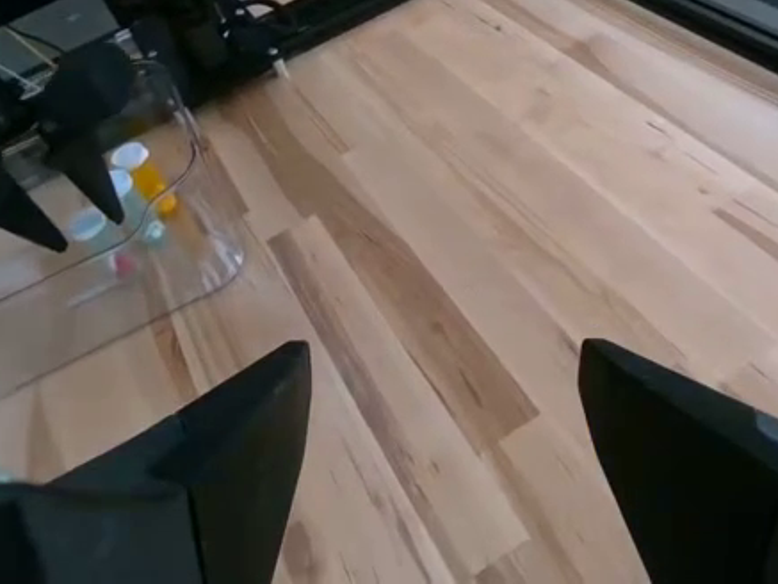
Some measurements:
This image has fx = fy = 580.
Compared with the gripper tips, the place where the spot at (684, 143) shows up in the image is higher.
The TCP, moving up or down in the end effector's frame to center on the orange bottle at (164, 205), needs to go 7.0 cm down.
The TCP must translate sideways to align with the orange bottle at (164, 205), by 21.0 cm to the left.
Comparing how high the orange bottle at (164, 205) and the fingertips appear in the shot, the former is higher.
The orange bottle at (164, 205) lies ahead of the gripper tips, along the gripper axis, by 37.7 cm.
